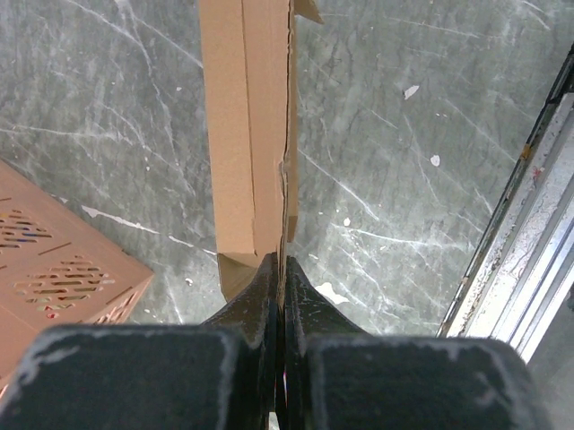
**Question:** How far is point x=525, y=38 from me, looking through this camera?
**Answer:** around 12.4 inches

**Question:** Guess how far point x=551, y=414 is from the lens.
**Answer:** around 15.0 inches

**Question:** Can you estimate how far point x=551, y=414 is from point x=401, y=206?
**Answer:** around 11.2 inches

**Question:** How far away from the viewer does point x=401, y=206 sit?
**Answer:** around 14.2 inches

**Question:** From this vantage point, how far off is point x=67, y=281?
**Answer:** around 12.8 inches

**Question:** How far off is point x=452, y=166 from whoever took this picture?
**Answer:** around 13.6 inches

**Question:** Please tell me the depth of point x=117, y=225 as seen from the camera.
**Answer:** around 16.1 inches

